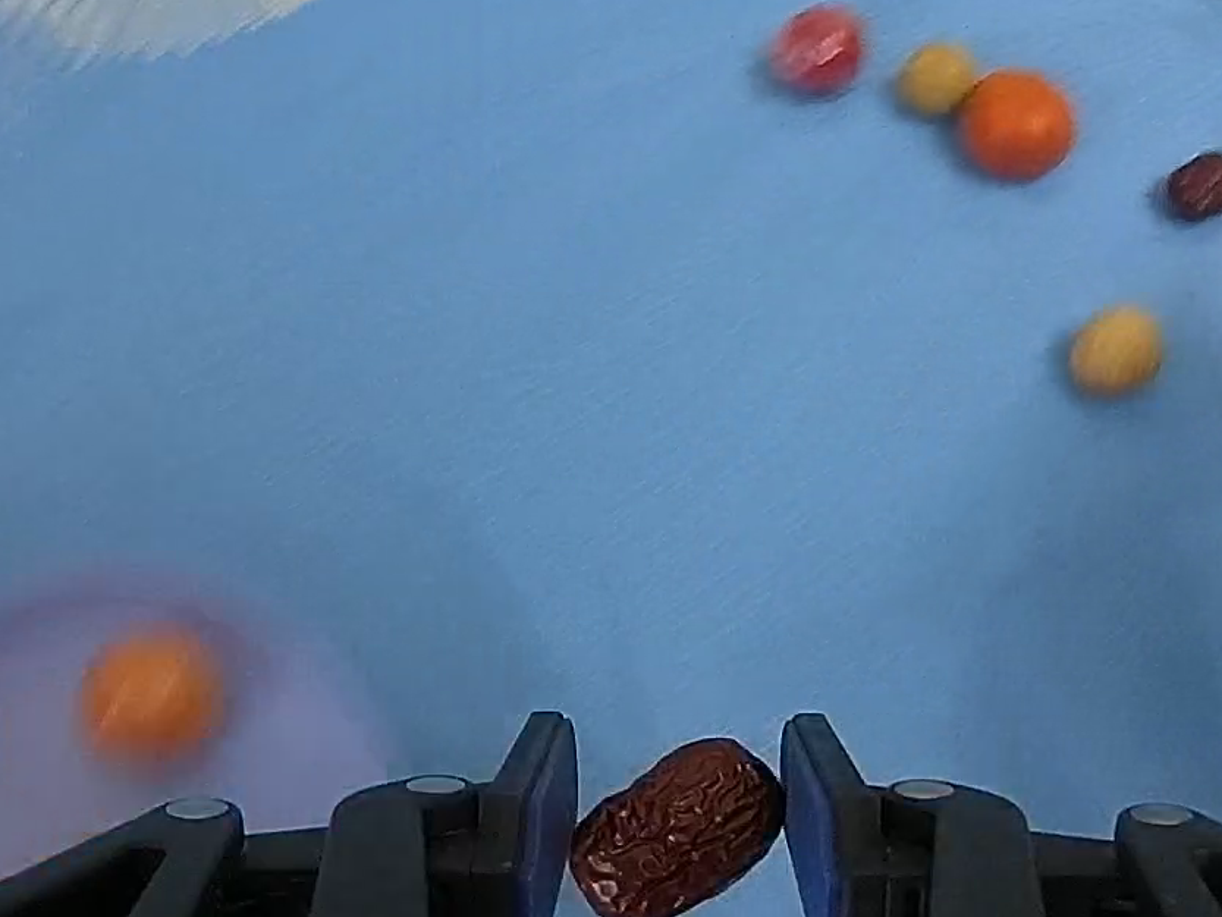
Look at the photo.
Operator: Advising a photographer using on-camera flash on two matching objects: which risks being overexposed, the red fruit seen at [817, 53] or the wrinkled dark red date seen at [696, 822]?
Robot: the wrinkled dark red date
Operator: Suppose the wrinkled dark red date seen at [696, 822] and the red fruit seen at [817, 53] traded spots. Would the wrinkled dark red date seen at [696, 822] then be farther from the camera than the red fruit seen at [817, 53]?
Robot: yes
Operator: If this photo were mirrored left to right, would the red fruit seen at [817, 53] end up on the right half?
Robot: no
